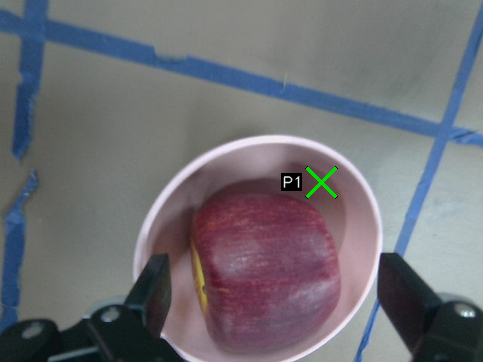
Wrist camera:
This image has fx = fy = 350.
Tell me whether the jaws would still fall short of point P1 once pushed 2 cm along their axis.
yes
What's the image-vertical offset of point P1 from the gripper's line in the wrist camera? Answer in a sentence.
In end-effector coordinates, the vertical delta from the gripper's pointing axis to point P1 is 3.1 cm up.
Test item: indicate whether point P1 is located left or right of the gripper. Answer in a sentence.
The lateral correction needed for point P1 is to the right.
